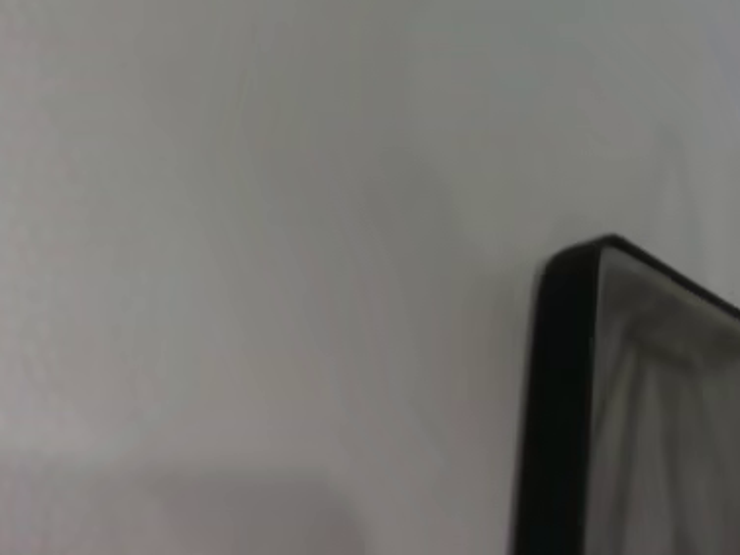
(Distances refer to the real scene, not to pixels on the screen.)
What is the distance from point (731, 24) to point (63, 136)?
18.8 cm

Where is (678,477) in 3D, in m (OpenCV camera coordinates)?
(0.057, 0.037, 0.217)

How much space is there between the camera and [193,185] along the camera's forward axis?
17.0 centimetres

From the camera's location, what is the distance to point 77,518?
15.0 centimetres

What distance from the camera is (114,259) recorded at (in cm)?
15.9

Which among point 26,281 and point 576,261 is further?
point 576,261

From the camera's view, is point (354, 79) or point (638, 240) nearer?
point (354, 79)

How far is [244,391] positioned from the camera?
17.0 centimetres

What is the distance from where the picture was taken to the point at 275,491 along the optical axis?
17.0 centimetres

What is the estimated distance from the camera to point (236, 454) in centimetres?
16.7

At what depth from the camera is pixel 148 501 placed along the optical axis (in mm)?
156

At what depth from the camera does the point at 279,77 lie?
185 millimetres

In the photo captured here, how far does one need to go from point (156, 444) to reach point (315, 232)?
43mm

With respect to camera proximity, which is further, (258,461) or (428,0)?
(428,0)

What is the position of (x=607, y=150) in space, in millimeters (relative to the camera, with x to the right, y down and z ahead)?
(49, -26, 242)

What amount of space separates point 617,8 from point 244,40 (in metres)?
0.105

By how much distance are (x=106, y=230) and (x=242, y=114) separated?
30 mm
